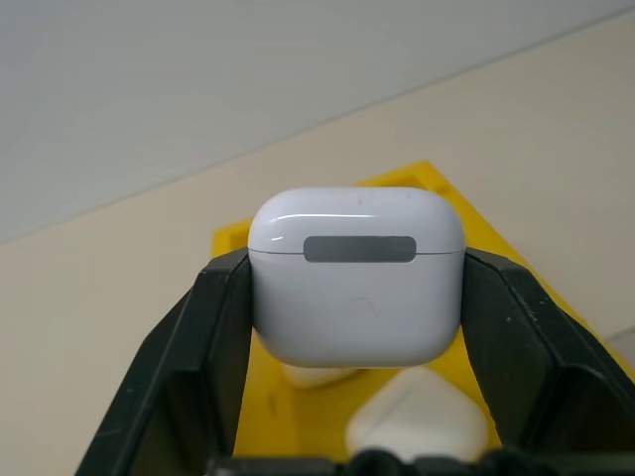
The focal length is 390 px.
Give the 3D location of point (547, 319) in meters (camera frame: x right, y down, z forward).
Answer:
(0.038, 0.013, 0.064)

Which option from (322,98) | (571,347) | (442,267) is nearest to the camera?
(571,347)

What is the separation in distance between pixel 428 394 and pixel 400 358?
7.8cm

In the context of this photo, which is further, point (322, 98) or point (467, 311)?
point (322, 98)

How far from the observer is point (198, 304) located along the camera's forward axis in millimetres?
69

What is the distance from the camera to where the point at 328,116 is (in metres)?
0.454

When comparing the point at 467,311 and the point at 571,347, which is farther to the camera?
the point at 467,311

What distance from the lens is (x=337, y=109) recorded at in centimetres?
45.2

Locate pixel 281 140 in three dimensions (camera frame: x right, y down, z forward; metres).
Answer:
(-0.042, -0.117, 0.457)

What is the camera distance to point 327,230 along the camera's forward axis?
8.4 cm

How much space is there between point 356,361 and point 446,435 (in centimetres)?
7.4

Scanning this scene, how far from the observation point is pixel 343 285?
85 millimetres

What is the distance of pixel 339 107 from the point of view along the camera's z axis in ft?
1.480

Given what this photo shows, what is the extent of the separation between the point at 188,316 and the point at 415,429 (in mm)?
109

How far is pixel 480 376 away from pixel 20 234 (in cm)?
51.7

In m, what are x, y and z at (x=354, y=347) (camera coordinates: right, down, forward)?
(0.008, 0.024, 0.087)

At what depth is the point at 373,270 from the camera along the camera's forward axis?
84 millimetres

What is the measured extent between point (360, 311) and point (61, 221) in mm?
471

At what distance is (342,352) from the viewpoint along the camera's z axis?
0.087 meters

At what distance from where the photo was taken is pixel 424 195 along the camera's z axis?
8.7cm

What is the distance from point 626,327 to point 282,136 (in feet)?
1.209

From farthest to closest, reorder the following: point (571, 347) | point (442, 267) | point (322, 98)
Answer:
point (322, 98) > point (442, 267) > point (571, 347)
